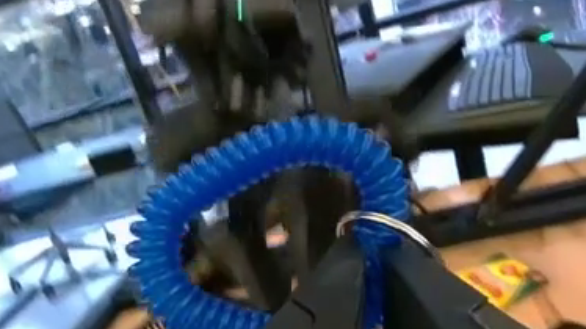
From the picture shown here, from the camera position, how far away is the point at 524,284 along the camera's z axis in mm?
494

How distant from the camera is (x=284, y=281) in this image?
0.945ft

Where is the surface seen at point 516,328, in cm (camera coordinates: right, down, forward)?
(2.9, 2.2, 6.5)

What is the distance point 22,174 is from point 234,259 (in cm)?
230.6

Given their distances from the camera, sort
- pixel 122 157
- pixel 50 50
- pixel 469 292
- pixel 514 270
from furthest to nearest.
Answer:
pixel 50 50 → pixel 122 157 → pixel 514 270 → pixel 469 292

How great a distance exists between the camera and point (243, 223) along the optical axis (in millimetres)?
287

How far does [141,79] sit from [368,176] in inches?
135.56

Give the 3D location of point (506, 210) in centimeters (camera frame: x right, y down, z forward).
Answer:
(26.6, 5.8, 61.6)

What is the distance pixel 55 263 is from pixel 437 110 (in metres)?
3.00

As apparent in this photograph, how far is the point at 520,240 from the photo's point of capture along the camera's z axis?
58.0 centimetres

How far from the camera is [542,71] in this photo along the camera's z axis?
2.918ft

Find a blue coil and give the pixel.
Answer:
(262, 223)

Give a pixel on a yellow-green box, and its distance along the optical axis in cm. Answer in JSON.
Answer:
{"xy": [502, 281], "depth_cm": 50.8}

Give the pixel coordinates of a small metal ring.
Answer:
[383, 232]

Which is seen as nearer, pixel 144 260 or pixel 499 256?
pixel 144 260

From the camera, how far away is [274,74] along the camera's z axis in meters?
0.35

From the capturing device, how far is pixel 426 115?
882 millimetres

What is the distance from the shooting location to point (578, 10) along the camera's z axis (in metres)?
2.95

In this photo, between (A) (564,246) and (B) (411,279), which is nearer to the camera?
(B) (411,279)

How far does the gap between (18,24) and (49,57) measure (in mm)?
267
